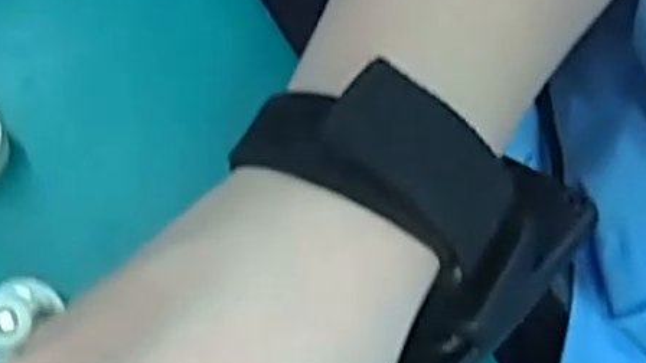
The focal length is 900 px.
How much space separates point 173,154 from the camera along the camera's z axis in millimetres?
282

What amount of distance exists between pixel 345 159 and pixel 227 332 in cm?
4.3

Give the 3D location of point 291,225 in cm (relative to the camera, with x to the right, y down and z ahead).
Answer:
(-0.7, 0.9, 19.5)

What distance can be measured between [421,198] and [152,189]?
0.111m

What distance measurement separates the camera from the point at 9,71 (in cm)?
27.9

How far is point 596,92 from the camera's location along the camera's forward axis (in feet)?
1.066

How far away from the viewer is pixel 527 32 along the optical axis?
253 millimetres

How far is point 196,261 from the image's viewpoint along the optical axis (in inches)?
7.74

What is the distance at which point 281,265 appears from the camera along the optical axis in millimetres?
191

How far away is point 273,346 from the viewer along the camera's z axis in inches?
7.29

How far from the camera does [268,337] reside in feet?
0.609

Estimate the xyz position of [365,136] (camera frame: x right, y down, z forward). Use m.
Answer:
(0.009, -0.010, 0.194)

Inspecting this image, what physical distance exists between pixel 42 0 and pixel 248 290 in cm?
14.9

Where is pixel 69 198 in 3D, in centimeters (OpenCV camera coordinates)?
(-7.9, 0.5, 27.5)

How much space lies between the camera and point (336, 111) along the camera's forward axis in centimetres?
19.6
